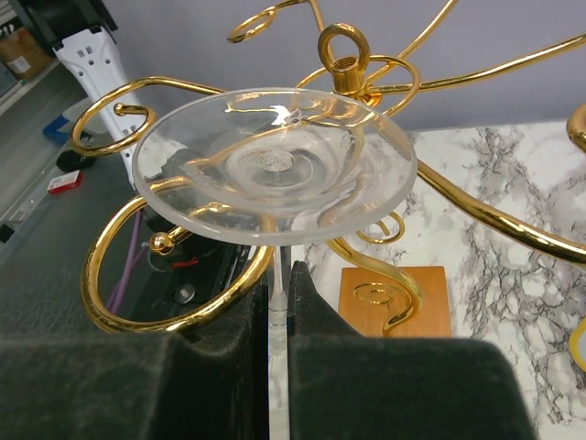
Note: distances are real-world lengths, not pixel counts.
[INFO] the point at column 494, row 237 to the point at column 531, row 88 straight line: 29.0 cm
[INFO] farther from viewpoint the point at column 144, row 230 vs the point at column 548, row 379: the point at column 144, row 230
[INFO] more distant: the point at column 531, row 88 or the point at column 494, row 237: the point at column 531, row 88
[INFO] measured depth of the point at column 79, row 289: 56.7 cm
[INFO] camera range to the point at column 553, row 307: 37.6 cm
[INFO] the point at column 479, row 305 camera distance: 39.6 cm
